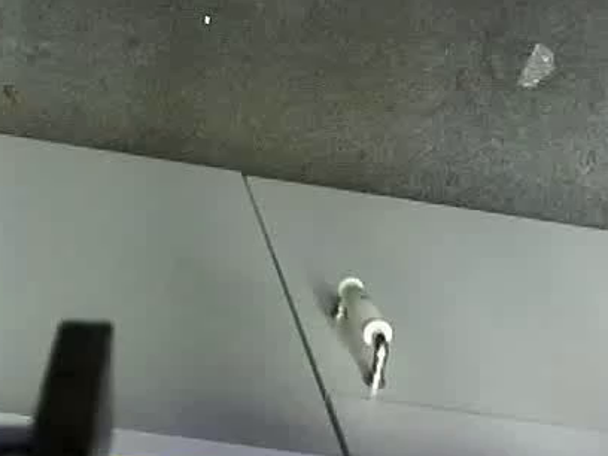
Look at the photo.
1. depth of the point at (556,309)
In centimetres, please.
I'd estimate 99.7 centimetres.
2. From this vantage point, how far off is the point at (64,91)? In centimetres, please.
Close to 143.5 centimetres.
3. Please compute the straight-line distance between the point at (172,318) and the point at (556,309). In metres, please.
approx 0.391 metres
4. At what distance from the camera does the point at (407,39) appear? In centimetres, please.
The camera is 149.0 centimetres from the point at (407,39).
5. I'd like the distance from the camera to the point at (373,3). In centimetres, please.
Roughly 147.2 centimetres.
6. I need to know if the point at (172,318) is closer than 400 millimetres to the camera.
Nope
